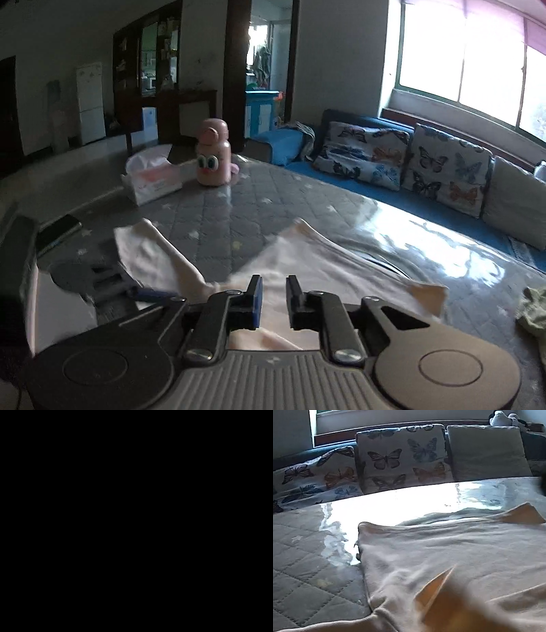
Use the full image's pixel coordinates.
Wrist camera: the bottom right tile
Need depth of the grey quilted table at column 295, row 554 from the camera. (Unit: cm)

37.6

Tell me the distance from the camera to the blurred cuff at column 443, row 602. (Unit: cm)

18.5

The point at column 488, row 540 is it farther from camera than the point at column 524, row 434? Yes or no?

no

is the point at column 343, row 581 closer than 60 cm to the camera
Yes or no?

yes

Is the point at column 357, row 543 in excess of 80 cm from the lens? Yes or no?

no

